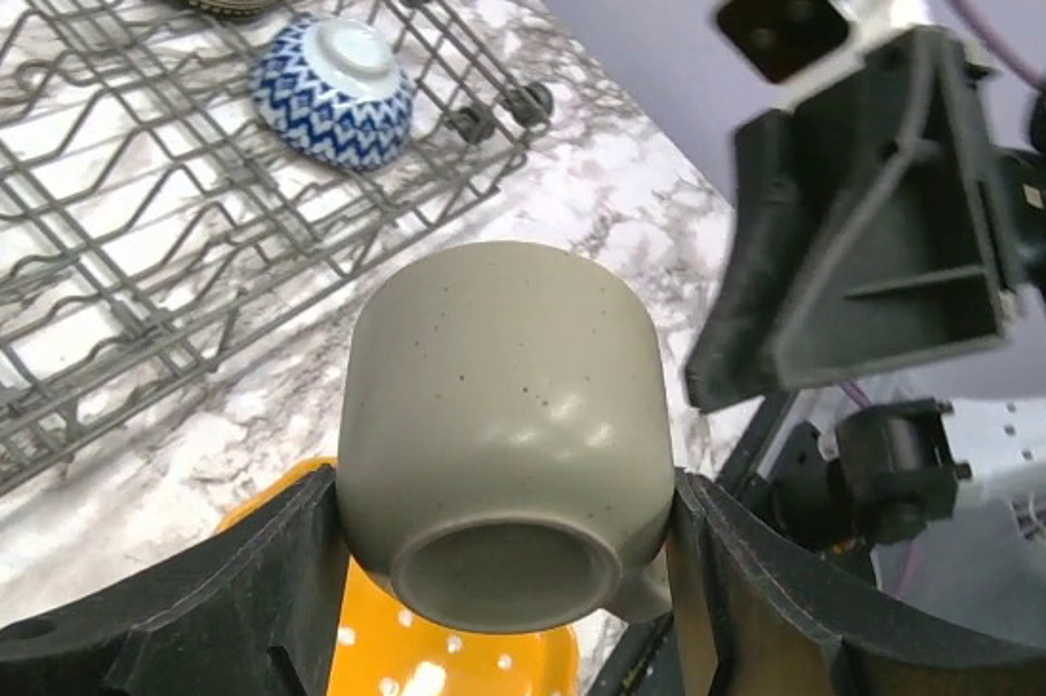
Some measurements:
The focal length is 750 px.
Prompt: To get the speckled grey mug over to the dish rack located at column 136, row 233, would it have to go right or left in the image?
Response: Left

Prompt: Which vertical direction in the frame gets the speckled grey mug over to the dish rack located at column 136, row 233?
Response: Up

Prompt: For grasp planning: is the width of the speckled grey mug less than 13 cm?
Response: Yes

